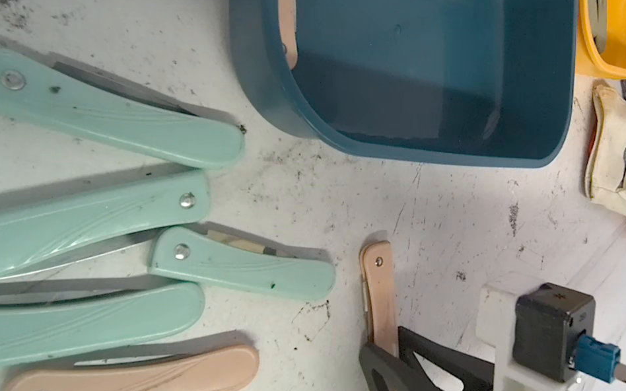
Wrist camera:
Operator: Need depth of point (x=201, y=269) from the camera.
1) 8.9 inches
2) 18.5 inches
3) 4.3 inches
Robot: 1
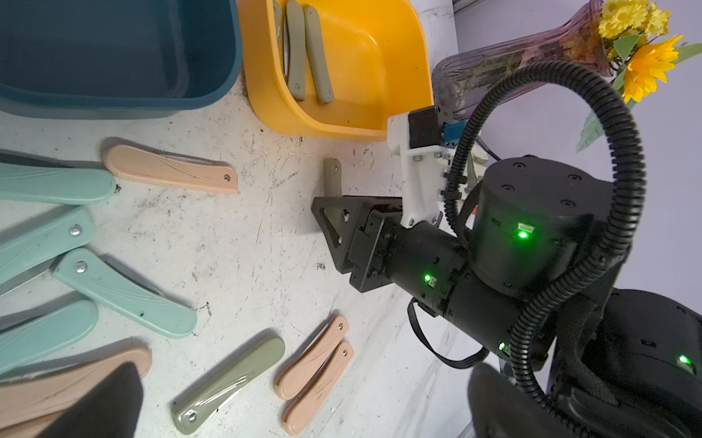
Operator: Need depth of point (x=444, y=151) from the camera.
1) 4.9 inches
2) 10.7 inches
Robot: 2
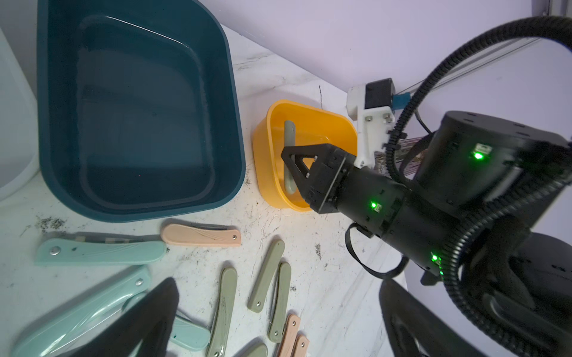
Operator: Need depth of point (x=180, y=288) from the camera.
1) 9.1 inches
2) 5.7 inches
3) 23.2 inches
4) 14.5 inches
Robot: 1
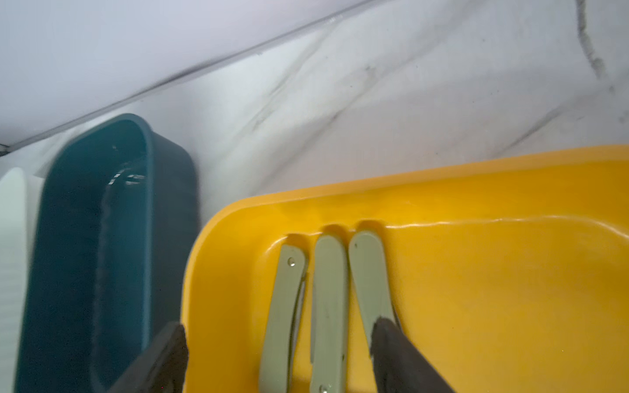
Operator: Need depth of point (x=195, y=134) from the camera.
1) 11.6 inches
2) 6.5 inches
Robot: 1
